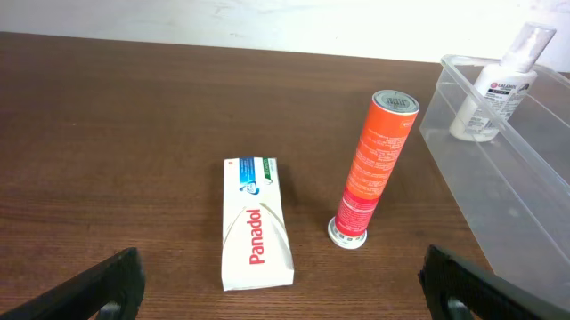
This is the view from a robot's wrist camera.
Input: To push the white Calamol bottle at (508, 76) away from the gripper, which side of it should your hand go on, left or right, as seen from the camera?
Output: left
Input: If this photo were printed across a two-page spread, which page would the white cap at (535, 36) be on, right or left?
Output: right
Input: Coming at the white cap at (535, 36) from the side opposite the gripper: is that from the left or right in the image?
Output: right
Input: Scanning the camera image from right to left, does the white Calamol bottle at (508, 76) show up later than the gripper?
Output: no
